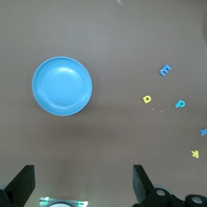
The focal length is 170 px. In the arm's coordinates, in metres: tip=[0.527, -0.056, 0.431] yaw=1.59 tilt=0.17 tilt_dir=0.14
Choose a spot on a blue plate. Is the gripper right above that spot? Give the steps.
Blue plate: at (62, 85)
Where the gripper would land: (88, 92)
Error right in the picture ≈ -0.091 m
Error up in the picture ≈ 0.024 m
Picture right, in the arm's axes = (cos(yaw), sin(yaw)) = (cos(1.59), sin(1.59)) = (-0.019, 1.000)
Picture up, in the arm's axes = (-sin(yaw), cos(yaw)) = (-1.000, -0.019)
Move = error right · picture right + error up · picture up = -0.091 · (-0.019, 1.000) + 0.024 · (-1.000, -0.019) = (-0.022, -0.091) m
Target = tip + move = (0.527, -0.056) + (-0.022, -0.091) = (0.505, -0.147) m
Distance to move = √((-0.022)² + (-0.091)²) = 0.094 m
Lined up (within 0.02 m)? 0.094 ≥ 0.02, so no
